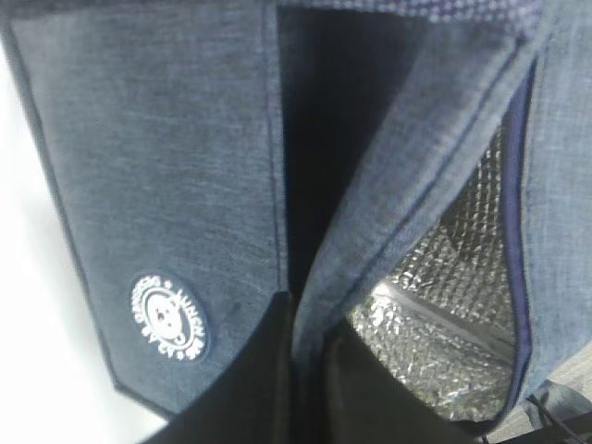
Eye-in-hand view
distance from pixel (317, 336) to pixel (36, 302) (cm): 20.0
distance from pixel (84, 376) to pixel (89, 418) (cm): 2.7
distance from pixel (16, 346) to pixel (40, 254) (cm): 5.0
